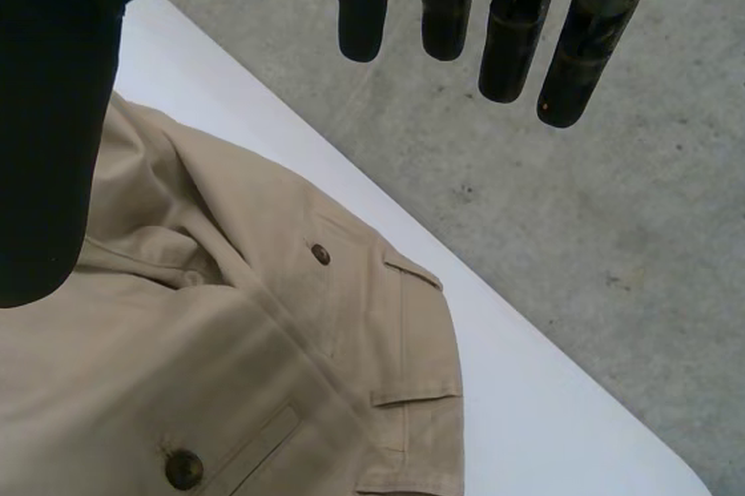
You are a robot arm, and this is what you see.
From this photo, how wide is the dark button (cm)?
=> About 1.6cm across.
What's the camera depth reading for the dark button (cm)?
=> Estimated at 22.0cm.
